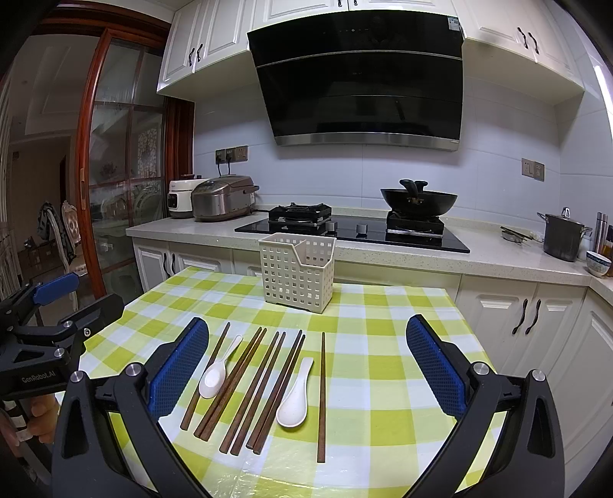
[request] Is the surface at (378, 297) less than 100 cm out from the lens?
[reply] yes
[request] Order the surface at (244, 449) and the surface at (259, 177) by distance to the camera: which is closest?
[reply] surface at (244, 449)
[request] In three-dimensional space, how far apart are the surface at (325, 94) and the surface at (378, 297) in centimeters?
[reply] 87.1
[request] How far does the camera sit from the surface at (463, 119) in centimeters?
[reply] 84.6
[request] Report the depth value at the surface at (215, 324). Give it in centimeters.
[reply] 44.3
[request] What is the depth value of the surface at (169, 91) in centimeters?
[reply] 102.8
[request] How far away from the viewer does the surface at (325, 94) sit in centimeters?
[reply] 86.9
